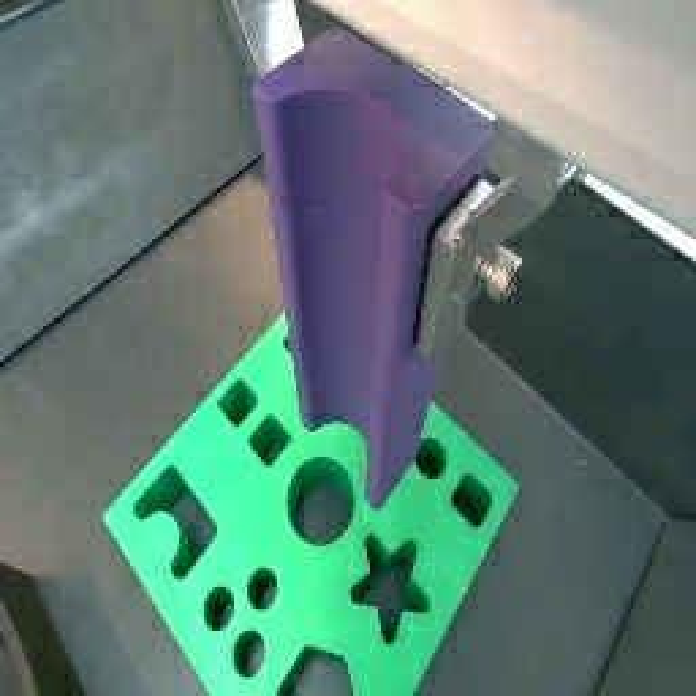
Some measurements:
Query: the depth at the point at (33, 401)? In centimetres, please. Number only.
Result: 41.7
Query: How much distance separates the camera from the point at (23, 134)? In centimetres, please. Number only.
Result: 42.9
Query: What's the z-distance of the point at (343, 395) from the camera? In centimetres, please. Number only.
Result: 21.2
